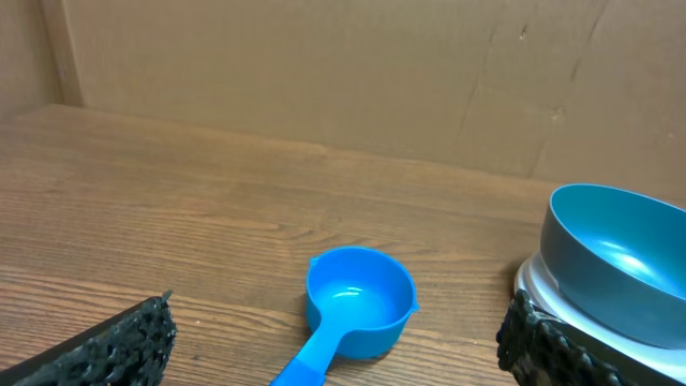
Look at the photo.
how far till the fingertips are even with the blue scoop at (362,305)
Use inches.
6.3 in.

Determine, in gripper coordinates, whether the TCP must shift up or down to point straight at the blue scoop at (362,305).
Down.

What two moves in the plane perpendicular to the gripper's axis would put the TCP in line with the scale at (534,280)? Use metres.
Right: 0.176 m and down: 0.141 m.

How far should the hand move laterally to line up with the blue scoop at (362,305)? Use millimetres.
Right: 16 mm.

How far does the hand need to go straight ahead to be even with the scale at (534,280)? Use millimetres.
183 mm.

